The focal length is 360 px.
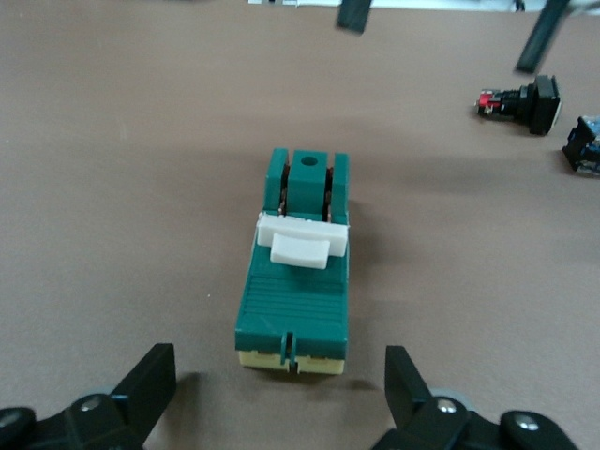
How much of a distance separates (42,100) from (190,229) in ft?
0.782

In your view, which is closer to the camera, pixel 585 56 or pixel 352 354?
pixel 352 354

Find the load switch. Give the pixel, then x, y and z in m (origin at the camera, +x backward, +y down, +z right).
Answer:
(295, 282), at (-0.155, 0.023, -0.003)

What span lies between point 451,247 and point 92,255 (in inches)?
8.10

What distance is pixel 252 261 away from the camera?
0.163m

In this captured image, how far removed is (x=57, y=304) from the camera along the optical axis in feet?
0.583

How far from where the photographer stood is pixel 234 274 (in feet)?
0.639

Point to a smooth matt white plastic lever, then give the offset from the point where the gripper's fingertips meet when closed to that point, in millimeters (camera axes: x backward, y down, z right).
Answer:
(302, 239), offset (8, -58, 10)

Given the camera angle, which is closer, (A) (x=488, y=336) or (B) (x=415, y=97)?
(A) (x=488, y=336)

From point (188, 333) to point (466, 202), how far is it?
0.193m

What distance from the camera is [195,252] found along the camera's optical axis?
205mm

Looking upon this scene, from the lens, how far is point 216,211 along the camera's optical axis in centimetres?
23.1

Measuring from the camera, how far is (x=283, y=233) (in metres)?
0.156

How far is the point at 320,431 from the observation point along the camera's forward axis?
0.140m

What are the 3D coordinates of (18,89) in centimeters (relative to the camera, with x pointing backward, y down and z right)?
(-34.8, -13.5, -27.5)

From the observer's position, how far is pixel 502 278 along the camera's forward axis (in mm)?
198

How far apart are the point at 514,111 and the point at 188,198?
29.1cm

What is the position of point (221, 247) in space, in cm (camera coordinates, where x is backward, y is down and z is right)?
(-20.8, 1.1, -4.6)

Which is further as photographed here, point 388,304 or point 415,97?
point 415,97
